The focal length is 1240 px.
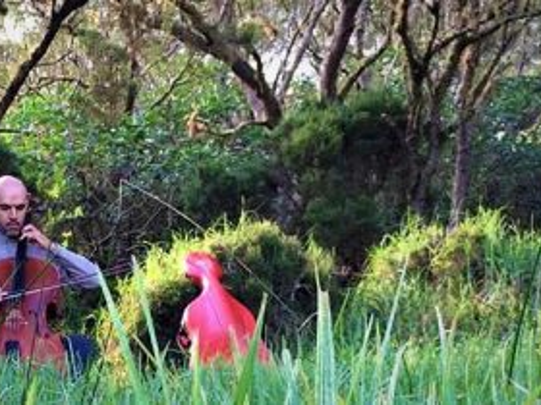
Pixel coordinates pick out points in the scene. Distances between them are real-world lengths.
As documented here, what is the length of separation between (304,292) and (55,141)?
5.12 m

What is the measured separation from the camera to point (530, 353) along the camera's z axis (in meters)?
1.78

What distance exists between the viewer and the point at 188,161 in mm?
10973

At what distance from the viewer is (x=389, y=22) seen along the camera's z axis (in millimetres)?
11461

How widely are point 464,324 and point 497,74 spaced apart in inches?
255

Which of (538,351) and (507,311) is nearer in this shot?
(538,351)

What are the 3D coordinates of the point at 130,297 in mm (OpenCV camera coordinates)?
(-740, 507, 6545)

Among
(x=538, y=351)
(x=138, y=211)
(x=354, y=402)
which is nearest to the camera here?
(x=354, y=402)

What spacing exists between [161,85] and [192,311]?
950cm

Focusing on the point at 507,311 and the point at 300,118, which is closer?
the point at 507,311

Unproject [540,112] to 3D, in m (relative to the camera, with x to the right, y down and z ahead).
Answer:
(2.98, -1.00, 14.16)

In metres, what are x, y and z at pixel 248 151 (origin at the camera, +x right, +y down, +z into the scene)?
(-0.20, -0.46, 11.20)

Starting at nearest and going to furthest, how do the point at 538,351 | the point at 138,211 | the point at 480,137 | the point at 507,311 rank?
the point at 538,351 < the point at 507,311 < the point at 138,211 < the point at 480,137

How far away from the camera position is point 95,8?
851 cm

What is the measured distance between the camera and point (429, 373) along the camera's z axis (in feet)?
6.76

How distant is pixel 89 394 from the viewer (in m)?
2.36

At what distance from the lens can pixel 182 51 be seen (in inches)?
517

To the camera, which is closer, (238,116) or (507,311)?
(507,311)

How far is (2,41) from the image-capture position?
7.88 meters

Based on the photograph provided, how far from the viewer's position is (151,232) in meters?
9.18

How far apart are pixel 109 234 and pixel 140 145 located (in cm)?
270

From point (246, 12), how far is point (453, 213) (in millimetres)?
5500

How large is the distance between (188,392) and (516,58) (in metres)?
17.2
